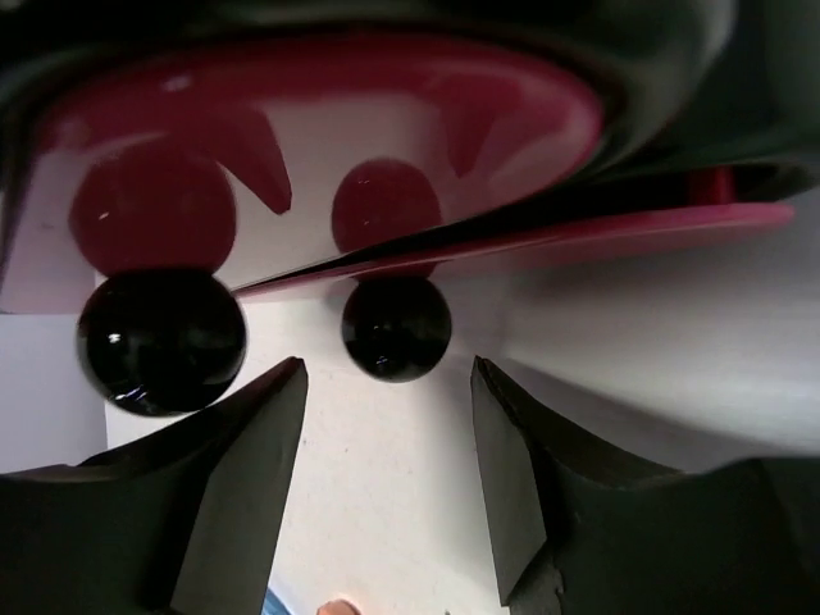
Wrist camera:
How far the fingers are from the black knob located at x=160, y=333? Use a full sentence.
The straight-line distance between the gripper tips and the black knob located at x=160, y=333 is 72 mm.
